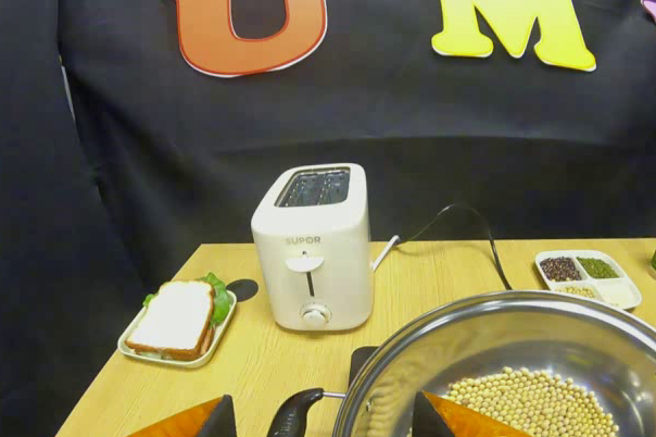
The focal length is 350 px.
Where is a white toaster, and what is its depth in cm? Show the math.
Pixel: (313, 246)
Edge pixels: (258, 251), (369, 245)
Span in the image = sqrt((369 - 258)**2 + (251 - 245)**2) = 111 px
Actual span ~ 11.7 cm
Distance = focal length * actual span / span in the image = 350 * 11.7 / 111 = 36.9 cm
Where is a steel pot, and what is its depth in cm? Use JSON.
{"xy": [594, 349], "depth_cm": 21.5}
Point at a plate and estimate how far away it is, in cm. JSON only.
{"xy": [185, 364], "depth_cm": 35.1}
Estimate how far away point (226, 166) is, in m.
0.60
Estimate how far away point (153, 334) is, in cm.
36.1
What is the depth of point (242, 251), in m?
0.60
